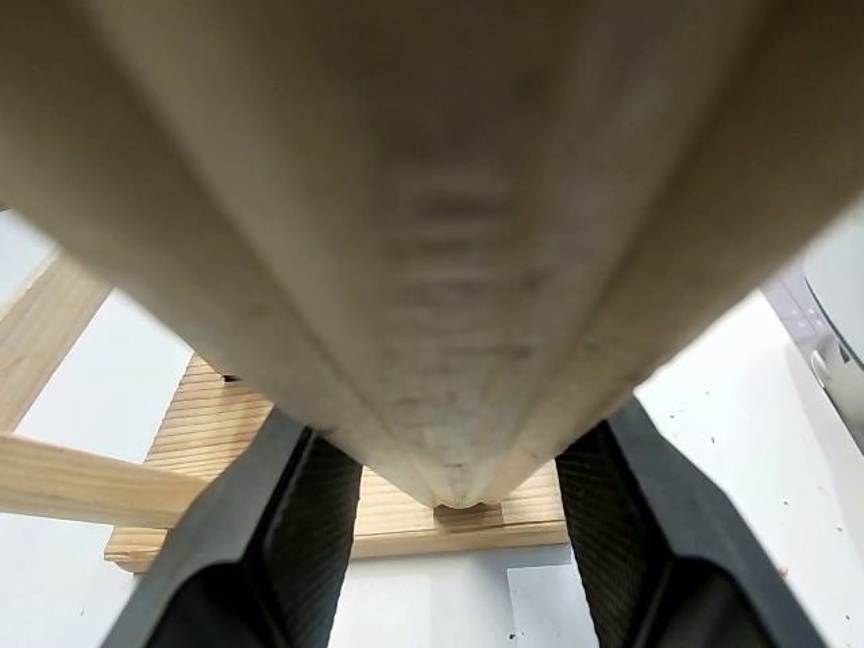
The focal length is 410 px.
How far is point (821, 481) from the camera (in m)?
0.196
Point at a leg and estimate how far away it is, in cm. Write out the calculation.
Pixel: (446, 243)
Edges: (70, 253), (797, 253)
Span in pixels = 797 - 70 = 727 px
Actual span ≈ 7.1 cm
Depth = focal length * actual span / span in pixels = 410 * 7.1 / 727 = 4.0 cm
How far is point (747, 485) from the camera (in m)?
0.201
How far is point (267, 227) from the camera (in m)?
0.037
